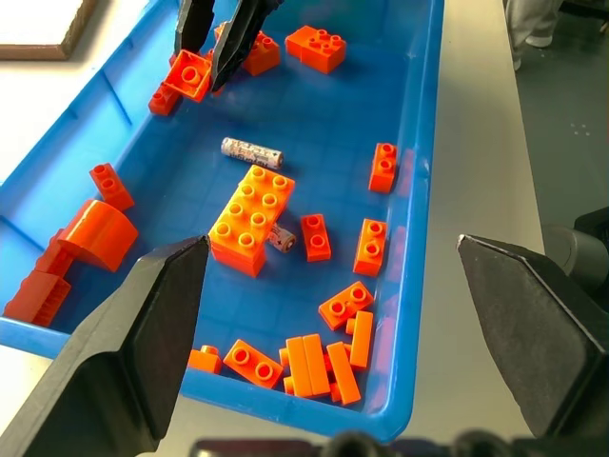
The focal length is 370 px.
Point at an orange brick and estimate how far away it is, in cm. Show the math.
Position in the image: (371, 247)
Endpoints: (366, 274), (376, 221)
Span in the image = √((376 − 366)² + (274 − 221)²) = 54 px
Real span ≈ 3.3 cm
Distance from the camera = focal length × real span ÷ span in the image = 370 × 3.3 ÷ 54 = 22.6 cm
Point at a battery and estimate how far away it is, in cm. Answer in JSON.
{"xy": [250, 152], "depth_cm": 26.5}
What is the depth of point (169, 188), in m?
0.261
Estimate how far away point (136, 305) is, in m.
0.064
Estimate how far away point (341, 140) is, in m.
0.288
